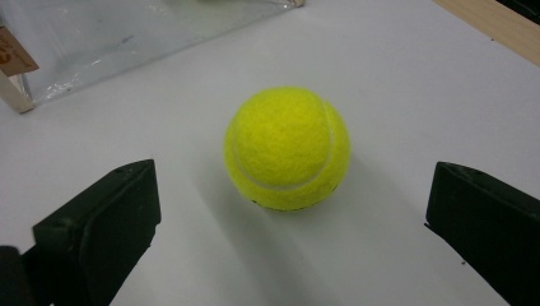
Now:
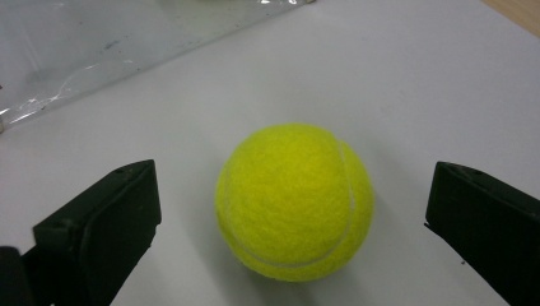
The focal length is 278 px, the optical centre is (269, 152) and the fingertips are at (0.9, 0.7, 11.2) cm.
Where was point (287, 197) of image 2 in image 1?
[282, 130]
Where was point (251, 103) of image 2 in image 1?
[249, 87]
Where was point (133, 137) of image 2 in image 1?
[147, 113]
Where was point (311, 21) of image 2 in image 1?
[300, 21]
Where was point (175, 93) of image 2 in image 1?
[183, 79]
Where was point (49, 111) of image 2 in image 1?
[74, 92]
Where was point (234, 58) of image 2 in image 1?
[234, 50]
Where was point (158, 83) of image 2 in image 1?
[169, 70]
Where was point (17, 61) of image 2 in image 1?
[44, 52]
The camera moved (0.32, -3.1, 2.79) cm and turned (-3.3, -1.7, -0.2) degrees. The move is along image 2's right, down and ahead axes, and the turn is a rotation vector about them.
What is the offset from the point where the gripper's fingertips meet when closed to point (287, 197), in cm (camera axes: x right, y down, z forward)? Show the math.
Same point in image 1: (282, 130)
Lens distortion: small
Without the rotation = (282, 130) rotated by (3.3, 1.7, 0.2) degrees = (290, 114)
Disparity in y = 114 - 197 = -83 px
Pixels from centre = 114 - 152 = -38 px
Depth = (focal length · move down - pixels from centre · move ahead) / disparity = (278 · (-3.1) - (-38) · 2.79) / (-83) = (-861.8 - (-106.02)) / (-83) = -755.78 / (-83) = 9.1 cm
Right of the camera = (x - centre x) · depth / focal length = (287 - 269) · 9.1 / 278 = 0.6 cm
Down from the camera = (y - centre y) · depth / focal length = (197 - 152) · 9.1 / 278 = 1.5 cm
From the fingertips = (right, down, depth) - fingertips = (0.6, 1.5, 9.1) - (0.9, 0.7, 11.2) = (-0.3, 0.8, -2.1) cm
Is that point where the fingertips would close? yes
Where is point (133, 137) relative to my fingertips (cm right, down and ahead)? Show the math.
Same point in image 1: (147, 113)
Lens distortion: small
Without the rotation = (147, 113) rotated by (3.3, 1.7, 0.2) degrees = (156, 97)
Disparity in y = 97 - 137 = -40 px
Pixels from centre = 97 - 152 = -55 px
Depth = (focal length · move down - pixels from centre · move ahead) / disparity = (278 · (-3.1) - (-55) · 2.79) / (-40) = (-861.8 - (-153.45)) / (-40) = -708.35 / (-40) = 17.7 cm
Right of the camera = (x - centre x) · depth / focal length = (133 - 269) · 17.7 / 278 = -8.7 cm
Down from the camera = (y - centre y) · depth / focal length = (137 - 152) · 17.7 / 278 = -1.0 cm
From the fingertips = (right, down, depth) - fingertips = (-8.7, -1.0, 17.7) - (0.9, 0.7, 11.2) = (-9.6, -1.7, 6.5) cm
Is that point where the fingertips would close? no
